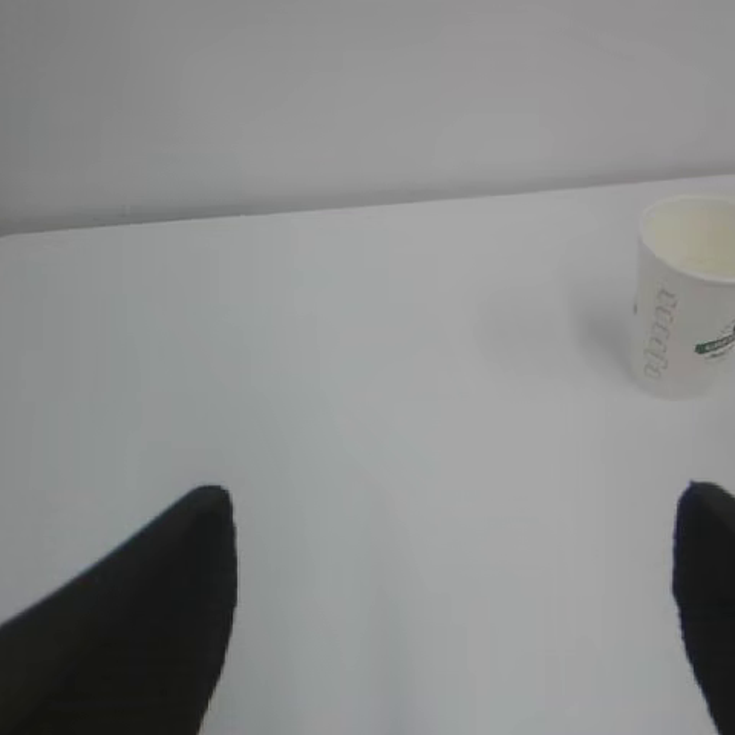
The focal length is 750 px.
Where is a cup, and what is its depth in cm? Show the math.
Location: (703, 296)
Opposite edges: (639, 369), (734, 202)
Size in the image = sqrt((734 - 639)^2 + (369 - 202)^2) = 192 px
True size: about 12.3 cm
Distance = focal length * true size / size in the image = 750 * 12.3 / 192 = 48.0 cm
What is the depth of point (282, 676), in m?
0.381
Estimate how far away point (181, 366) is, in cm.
54.0
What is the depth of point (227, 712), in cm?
36.7
